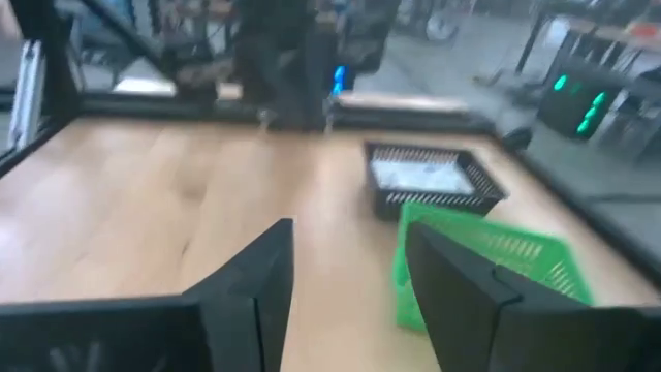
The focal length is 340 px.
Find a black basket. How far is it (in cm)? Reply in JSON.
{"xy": [476, 203], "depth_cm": 36.7}
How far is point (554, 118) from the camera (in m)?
3.11
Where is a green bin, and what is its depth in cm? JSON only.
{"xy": [529, 252], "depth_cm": 32.2}
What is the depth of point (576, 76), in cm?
294.5
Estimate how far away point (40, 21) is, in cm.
45.1
